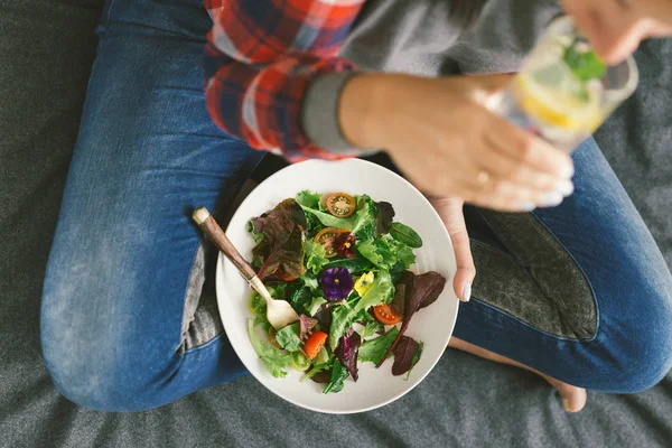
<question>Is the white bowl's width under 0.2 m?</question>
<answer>Nope</answer>
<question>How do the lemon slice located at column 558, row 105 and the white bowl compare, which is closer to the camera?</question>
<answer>lemon slice</answer>
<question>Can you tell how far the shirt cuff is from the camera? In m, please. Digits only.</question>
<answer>0.62</answer>
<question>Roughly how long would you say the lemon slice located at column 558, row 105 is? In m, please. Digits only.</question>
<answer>0.06</answer>
